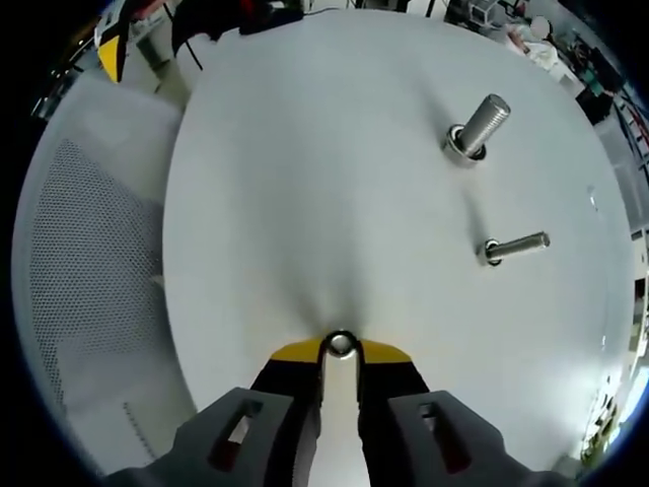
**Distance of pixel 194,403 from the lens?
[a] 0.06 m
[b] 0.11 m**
b

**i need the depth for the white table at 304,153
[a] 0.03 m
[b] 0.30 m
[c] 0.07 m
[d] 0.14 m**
d

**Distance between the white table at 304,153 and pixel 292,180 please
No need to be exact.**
0.02 m

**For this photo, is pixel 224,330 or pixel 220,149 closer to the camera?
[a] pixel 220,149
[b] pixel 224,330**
b

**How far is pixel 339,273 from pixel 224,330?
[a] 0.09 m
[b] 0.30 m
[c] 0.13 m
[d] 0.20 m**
a

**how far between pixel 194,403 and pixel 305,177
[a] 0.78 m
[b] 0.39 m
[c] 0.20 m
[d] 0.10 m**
c

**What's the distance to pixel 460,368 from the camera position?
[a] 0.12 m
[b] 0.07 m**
a

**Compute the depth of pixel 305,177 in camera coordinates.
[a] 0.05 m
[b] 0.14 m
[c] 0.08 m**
b

